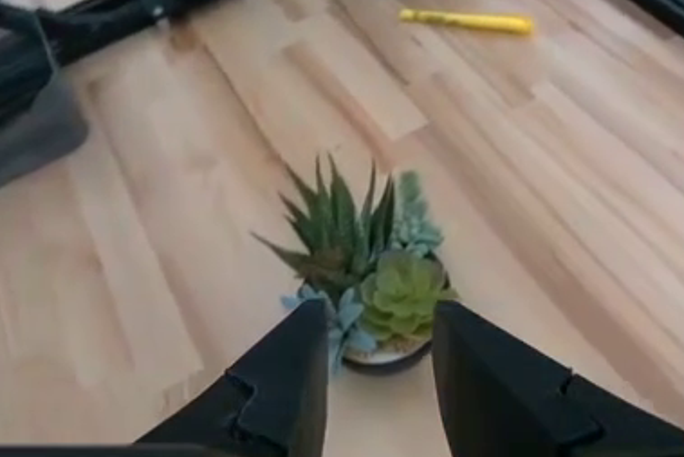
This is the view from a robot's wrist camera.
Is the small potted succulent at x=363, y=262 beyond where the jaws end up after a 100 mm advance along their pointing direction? yes
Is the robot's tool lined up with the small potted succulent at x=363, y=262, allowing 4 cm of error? no
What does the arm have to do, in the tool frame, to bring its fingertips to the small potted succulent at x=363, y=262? 10 mm to the right; 101 mm down; 249 mm forward
